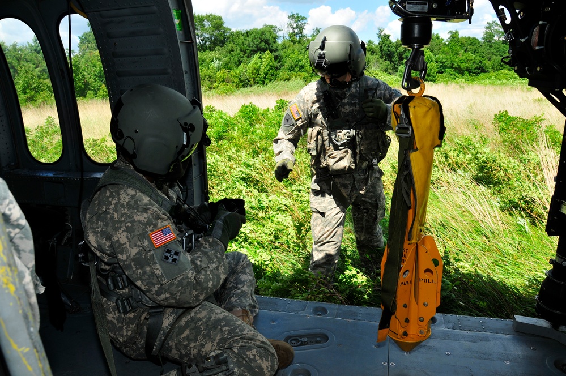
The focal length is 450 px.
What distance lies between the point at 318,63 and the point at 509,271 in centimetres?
244

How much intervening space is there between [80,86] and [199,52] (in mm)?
25071

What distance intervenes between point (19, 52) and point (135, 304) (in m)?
2.51

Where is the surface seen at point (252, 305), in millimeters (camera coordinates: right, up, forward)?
(-199, -765, 2949)

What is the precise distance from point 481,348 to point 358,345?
27.9 inches

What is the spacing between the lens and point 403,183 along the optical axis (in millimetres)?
2182

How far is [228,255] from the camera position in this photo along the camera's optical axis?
305 centimetres

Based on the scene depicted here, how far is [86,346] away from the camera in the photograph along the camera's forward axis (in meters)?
2.89

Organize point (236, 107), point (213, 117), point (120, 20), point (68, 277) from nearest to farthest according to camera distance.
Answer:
point (120, 20)
point (68, 277)
point (213, 117)
point (236, 107)

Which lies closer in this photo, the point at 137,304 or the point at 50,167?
the point at 137,304

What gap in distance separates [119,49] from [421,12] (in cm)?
215

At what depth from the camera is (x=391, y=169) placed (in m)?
6.48

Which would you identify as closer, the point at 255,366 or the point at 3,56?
the point at 255,366

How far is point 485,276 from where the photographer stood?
12.5 ft

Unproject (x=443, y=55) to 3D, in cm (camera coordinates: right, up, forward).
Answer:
(770, 638, 2175)

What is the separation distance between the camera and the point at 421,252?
2.31 metres

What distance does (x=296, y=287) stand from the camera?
381cm

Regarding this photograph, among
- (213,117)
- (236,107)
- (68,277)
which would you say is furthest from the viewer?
(236,107)

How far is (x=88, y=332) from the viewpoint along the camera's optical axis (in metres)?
3.04

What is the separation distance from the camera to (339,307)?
3.12 meters

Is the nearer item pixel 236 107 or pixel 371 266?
pixel 371 266

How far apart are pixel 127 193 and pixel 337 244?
2.15 m

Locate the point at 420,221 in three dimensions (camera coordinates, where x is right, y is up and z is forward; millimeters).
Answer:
(693, -170, 2289)
